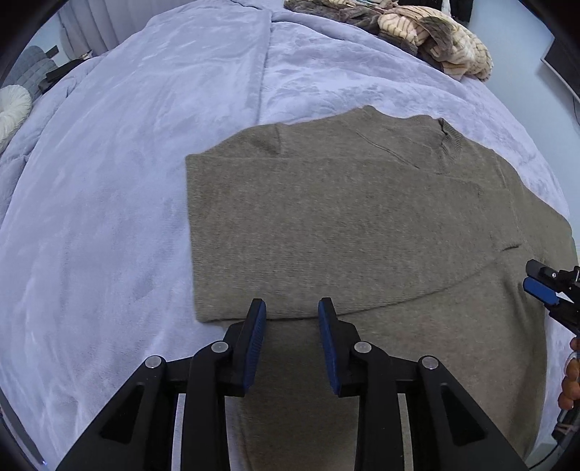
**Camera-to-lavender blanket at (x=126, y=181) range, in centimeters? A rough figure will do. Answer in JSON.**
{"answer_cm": 18}

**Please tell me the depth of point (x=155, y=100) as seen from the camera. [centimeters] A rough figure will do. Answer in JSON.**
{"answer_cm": 21}

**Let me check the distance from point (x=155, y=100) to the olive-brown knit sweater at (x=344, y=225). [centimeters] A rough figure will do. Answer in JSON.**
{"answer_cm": 29}

